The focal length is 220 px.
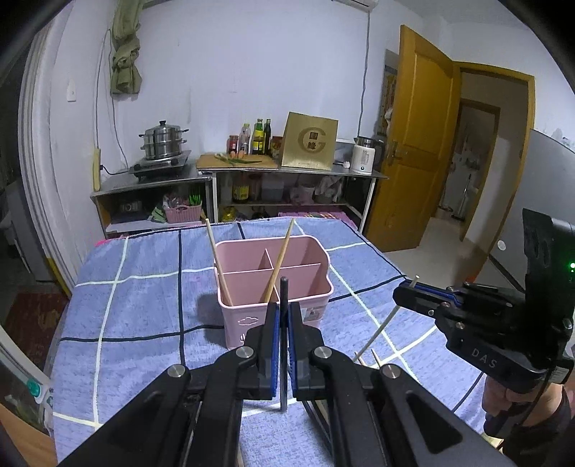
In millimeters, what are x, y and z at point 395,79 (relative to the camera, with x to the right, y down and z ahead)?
(939, -1460, 1271)

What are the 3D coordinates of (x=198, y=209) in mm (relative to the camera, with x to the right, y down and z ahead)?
(-481, -232, 1154)

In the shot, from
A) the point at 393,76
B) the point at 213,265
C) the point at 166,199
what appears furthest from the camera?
the point at 393,76

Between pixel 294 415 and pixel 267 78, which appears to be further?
pixel 267 78

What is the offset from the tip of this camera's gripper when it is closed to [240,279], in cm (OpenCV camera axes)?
(-5.8, 0.1, 14.9)

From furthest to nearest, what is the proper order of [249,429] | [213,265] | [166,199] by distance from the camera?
[166,199] > [213,265] > [249,429]

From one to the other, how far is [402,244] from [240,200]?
1.522m

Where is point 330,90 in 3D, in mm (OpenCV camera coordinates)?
(335, -1202, 1300)

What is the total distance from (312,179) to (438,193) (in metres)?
1.268

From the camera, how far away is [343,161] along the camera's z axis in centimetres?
143.3

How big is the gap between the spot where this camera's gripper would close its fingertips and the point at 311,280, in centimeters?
19.0

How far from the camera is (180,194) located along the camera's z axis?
111.7 centimetres

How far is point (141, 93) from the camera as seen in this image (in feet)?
3.188

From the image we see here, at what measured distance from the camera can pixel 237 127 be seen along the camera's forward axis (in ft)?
4.387

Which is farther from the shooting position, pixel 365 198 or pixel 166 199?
pixel 365 198

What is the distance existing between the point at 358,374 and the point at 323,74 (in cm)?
178.7

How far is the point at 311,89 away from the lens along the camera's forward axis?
1281 millimetres

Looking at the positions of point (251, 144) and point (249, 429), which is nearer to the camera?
point (249, 429)

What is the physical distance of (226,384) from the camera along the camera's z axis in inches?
2.42

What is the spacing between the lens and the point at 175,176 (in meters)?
1.007

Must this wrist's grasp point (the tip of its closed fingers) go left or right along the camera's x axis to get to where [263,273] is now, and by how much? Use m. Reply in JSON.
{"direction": "left", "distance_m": 0.028}

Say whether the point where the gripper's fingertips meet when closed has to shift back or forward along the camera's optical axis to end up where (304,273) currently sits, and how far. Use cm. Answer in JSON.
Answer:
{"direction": "forward", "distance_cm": 17.5}

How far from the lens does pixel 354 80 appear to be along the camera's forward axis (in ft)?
4.163

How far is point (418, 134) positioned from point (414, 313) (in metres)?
1.531

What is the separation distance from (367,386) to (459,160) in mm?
4055

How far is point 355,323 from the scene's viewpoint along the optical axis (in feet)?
1.192

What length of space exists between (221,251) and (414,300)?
24.4 centimetres
